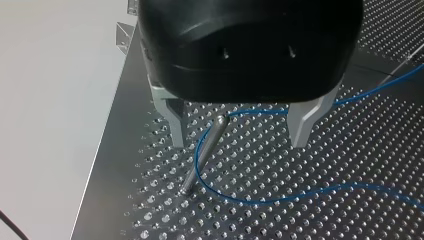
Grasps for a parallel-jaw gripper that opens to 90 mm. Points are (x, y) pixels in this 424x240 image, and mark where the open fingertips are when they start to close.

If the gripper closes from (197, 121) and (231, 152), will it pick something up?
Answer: Yes

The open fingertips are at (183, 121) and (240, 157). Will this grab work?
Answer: Yes

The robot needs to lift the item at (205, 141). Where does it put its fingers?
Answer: [[209, 125], [218, 149]]

